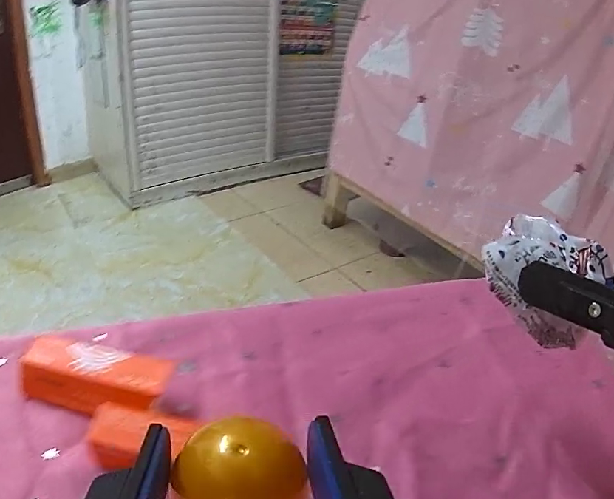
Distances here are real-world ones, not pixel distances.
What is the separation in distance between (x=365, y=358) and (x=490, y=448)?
0.099 meters

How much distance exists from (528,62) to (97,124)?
1.900 m

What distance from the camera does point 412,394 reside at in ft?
0.867

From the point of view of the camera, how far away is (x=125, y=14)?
1.522 meters

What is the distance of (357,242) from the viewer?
1914mm

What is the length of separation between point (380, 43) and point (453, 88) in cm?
34.0

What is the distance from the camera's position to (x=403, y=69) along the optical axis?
1505 millimetres

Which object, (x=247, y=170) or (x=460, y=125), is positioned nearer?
(x=460, y=125)

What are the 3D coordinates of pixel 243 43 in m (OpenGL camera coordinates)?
(-0.255, 0.950, -1.920)

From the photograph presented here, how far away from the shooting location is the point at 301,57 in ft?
7.181

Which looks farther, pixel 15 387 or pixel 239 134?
pixel 239 134

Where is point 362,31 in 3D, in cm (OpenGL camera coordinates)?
(23.4, 83.8, -159.6)

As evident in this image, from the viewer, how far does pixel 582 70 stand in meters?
1.088

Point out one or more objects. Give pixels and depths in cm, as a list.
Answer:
- pink table (420, 352): 29.6 cm

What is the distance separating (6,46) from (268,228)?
5.304 ft

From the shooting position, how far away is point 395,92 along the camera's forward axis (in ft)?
5.066

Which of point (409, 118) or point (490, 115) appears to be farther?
point (409, 118)

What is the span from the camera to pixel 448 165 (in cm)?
145.4
